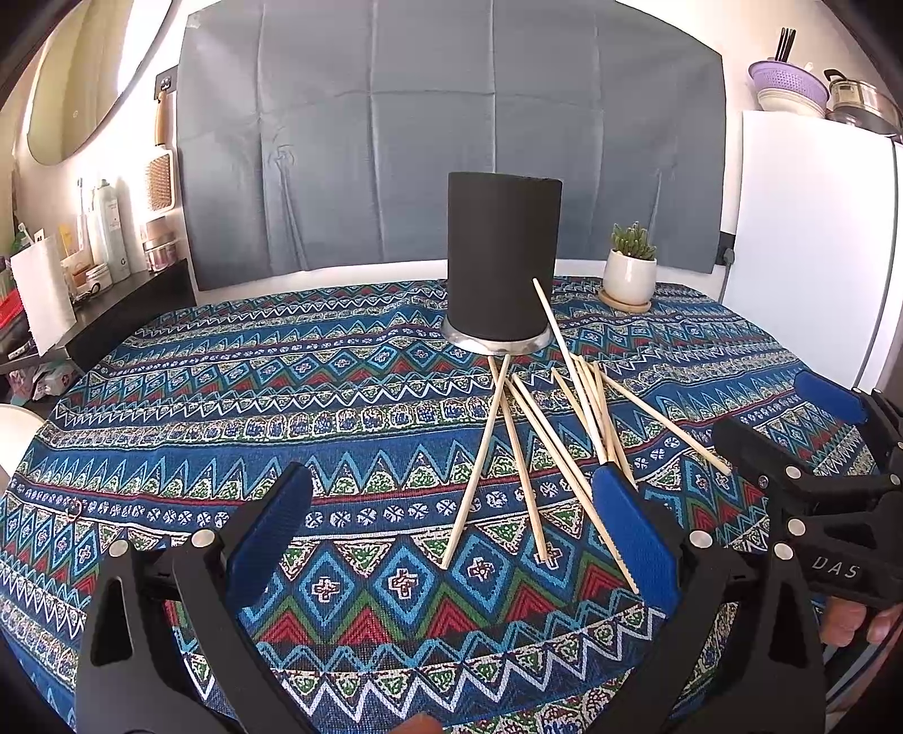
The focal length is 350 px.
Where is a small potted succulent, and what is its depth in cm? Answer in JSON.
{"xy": [628, 279], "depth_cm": 42.2}
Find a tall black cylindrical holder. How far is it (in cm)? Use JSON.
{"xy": [503, 220], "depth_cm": 27.0}
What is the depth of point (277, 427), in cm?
22.8
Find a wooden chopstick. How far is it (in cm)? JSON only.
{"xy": [506, 363], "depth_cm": 29.1}
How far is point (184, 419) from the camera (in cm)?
22.9
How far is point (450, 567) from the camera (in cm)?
14.8
